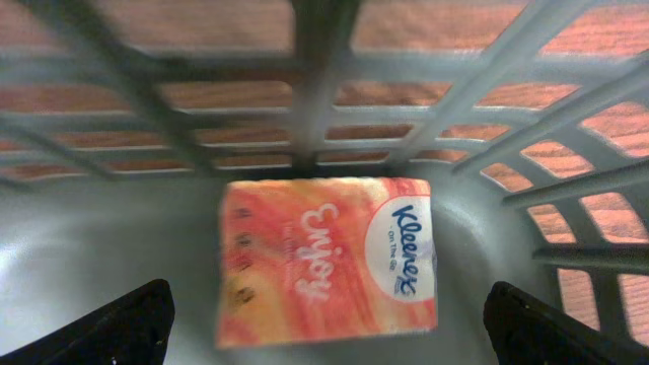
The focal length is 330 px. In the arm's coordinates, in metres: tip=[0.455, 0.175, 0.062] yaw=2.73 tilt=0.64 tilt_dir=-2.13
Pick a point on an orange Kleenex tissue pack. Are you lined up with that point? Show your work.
Orange Kleenex tissue pack: pixel (327, 258)
Where the gripper would land if lowered vertically: (319, 292)
Error right in the image ≈ 0.003 m
Error up in the image ≈ 0.011 m
Image right, in the arm's axes = (cos(yaw), sin(yaw)) = (cos(2.73), sin(2.73)) = (-0.916, 0.400)
Image up, in the arm's axes = (-sin(yaw), cos(yaw)) = (-0.400, -0.916)
Move = error right × image right + error up × image up = 0.003 × (-0.916, 0.400) + 0.011 × (-0.400, -0.916) = (-0.007, -0.009) m
New position = tip + move = (0.455, 0.175) + (-0.007, -0.009) = (0.448, 0.166) m
Distance to move = √((-0.007)² + (-0.009)²) = 0.011 m
Lined up (within 0.02 m)? 0.011 < 0.02, so yes
